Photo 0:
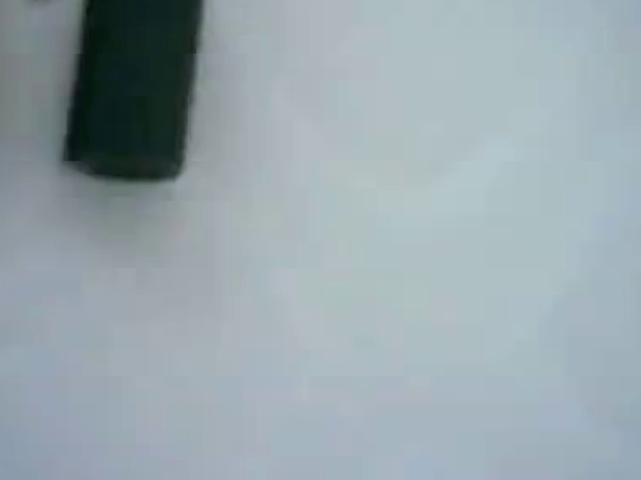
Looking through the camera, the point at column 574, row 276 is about 0.254 m away.
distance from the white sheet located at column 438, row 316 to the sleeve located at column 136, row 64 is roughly 0.127 m
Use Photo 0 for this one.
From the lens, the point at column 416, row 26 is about 0.246 m away.
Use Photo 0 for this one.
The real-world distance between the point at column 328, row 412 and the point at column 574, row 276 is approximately 0.094 m.
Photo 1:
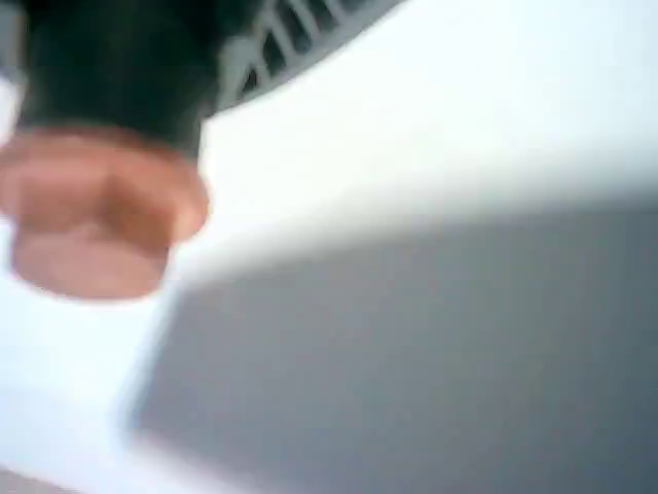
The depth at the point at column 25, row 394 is 0.230 m.
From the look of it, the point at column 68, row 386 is 0.232 m from the camera.
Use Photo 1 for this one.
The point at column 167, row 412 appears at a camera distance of 0.217 m.
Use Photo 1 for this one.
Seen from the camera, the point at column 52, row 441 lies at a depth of 0.213 m.
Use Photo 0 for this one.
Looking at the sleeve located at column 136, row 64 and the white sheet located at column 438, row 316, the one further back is the white sheet.
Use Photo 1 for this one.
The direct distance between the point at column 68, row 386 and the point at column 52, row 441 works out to 0.027 m.
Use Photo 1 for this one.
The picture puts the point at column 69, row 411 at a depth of 0.222 m.
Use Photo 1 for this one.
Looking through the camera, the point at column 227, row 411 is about 0.213 m away.
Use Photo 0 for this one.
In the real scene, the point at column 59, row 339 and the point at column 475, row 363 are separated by 0.142 m, point to point.
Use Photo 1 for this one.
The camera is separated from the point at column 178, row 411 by 0.217 m.
